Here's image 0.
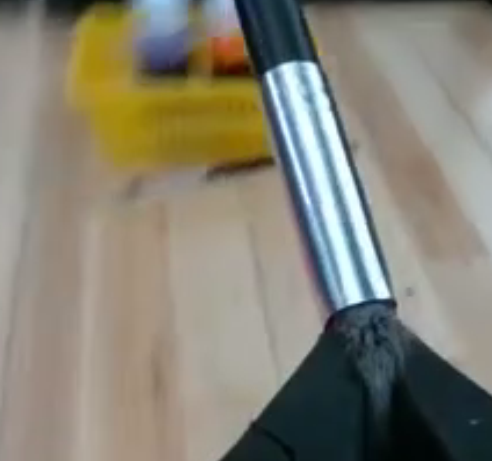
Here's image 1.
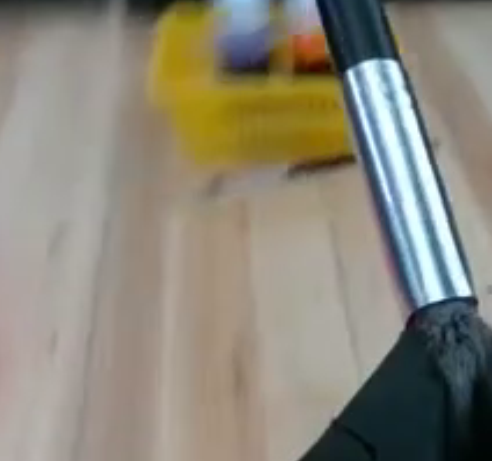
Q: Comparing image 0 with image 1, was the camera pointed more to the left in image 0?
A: no
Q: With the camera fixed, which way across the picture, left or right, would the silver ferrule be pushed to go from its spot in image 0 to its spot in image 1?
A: right
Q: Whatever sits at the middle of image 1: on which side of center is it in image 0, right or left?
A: left
